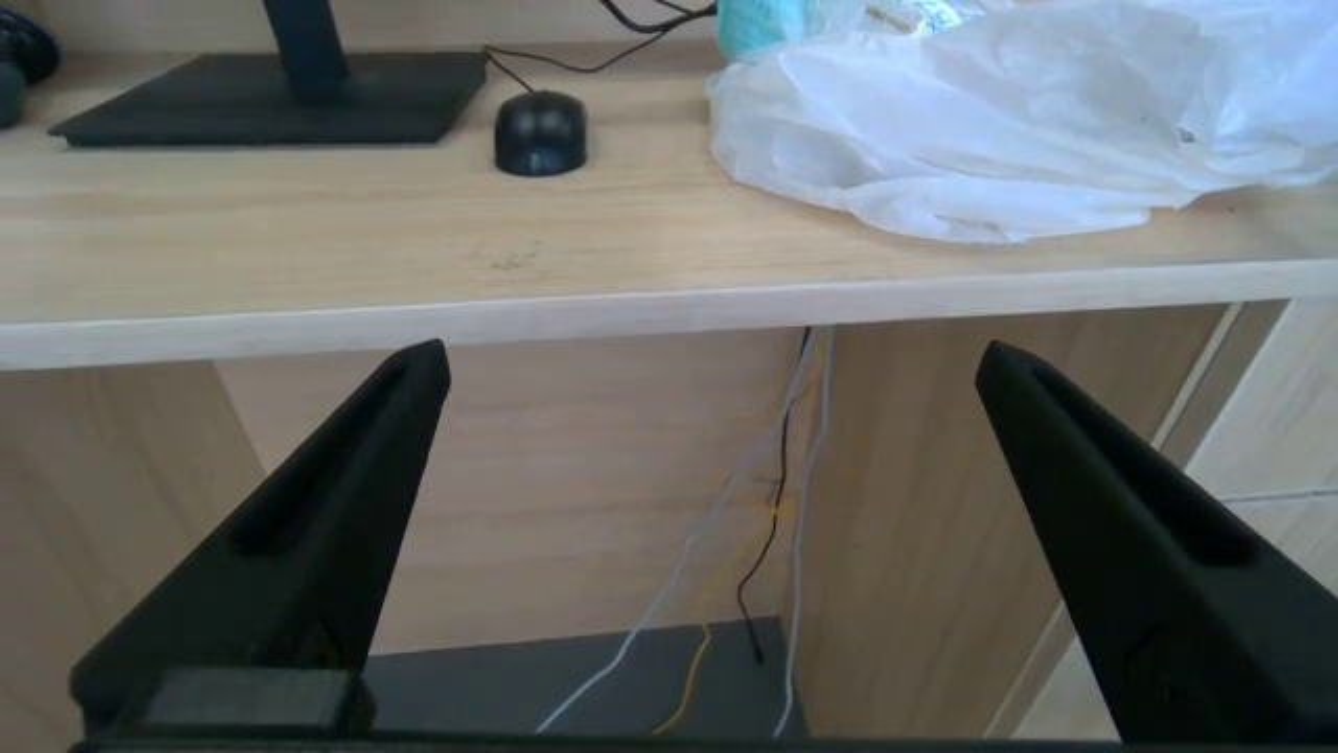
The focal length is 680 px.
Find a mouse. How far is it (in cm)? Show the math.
Pixel: (540, 116)
Edges: (494, 133), (586, 133)
Size in pixels = 586 - 494 = 92 px
Physical size ≈ 5.0 cm
Depth = focal length × physical size / size in pixels = 680 × 5.0 / 92 = 37.0 cm
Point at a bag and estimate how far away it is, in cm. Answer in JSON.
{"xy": [1056, 118], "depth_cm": 27.1}
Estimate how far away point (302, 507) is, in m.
0.09
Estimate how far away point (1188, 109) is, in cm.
24.2
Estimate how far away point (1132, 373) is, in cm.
38.1
